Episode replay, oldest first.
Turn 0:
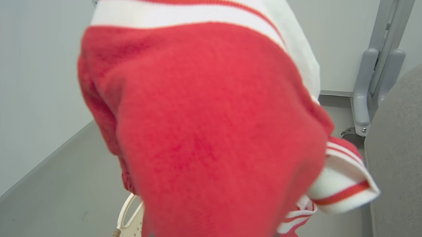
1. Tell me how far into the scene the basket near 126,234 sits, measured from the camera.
About 421 millimeters
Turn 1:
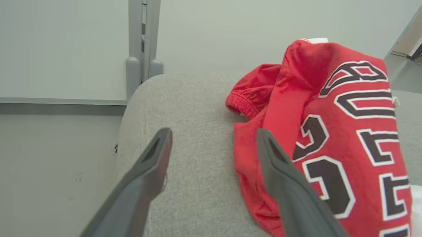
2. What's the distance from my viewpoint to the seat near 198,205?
About 189 millimeters
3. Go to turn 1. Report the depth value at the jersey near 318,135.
About 167 millimeters
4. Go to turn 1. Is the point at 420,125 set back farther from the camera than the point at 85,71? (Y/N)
N
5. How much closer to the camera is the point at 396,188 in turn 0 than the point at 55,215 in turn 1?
140 millimeters
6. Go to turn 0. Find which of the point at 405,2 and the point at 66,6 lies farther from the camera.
The point at 66,6
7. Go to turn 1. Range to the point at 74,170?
About 550 millimeters
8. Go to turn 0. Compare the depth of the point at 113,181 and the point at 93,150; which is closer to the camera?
The point at 113,181
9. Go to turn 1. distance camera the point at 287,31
About 701 millimeters
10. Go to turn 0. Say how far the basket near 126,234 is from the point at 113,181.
About 321 millimeters
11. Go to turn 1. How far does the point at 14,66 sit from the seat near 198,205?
About 675 millimeters
